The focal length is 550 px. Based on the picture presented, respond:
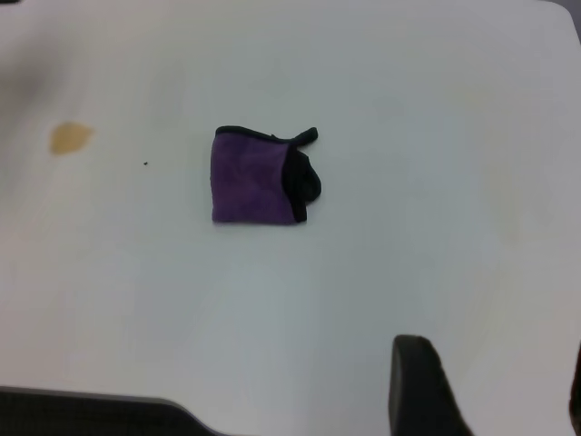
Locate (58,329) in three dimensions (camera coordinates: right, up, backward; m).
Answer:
(-0.201, -0.094, -0.492)

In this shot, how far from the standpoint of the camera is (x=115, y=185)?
0.58 metres

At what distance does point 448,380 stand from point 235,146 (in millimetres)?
309

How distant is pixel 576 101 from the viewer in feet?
2.18

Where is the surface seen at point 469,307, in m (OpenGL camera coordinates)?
(0.171, -0.079, -0.517)

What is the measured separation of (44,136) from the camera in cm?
60.7

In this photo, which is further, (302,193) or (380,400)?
(302,193)

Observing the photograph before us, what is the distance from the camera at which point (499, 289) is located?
0.53m

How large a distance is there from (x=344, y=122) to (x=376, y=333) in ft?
0.84

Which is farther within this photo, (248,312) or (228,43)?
(228,43)

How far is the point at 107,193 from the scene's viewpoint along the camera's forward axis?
0.57 meters

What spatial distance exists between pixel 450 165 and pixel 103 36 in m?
0.45

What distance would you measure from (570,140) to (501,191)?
0.387 ft

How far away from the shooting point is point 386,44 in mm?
706

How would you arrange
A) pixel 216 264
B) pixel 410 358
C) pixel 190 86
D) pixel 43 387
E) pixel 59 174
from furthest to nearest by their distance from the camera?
pixel 190 86, pixel 59 174, pixel 216 264, pixel 43 387, pixel 410 358

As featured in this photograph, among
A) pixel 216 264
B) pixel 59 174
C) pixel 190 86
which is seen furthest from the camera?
pixel 190 86

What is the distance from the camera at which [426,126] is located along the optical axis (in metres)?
0.63

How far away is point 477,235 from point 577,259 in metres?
0.10

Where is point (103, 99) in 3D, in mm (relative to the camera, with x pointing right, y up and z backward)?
(-209, 142, -639)

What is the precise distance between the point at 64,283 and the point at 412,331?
12.69 inches

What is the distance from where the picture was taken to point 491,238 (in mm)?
558

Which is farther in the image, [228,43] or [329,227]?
[228,43]

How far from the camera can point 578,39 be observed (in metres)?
0.72
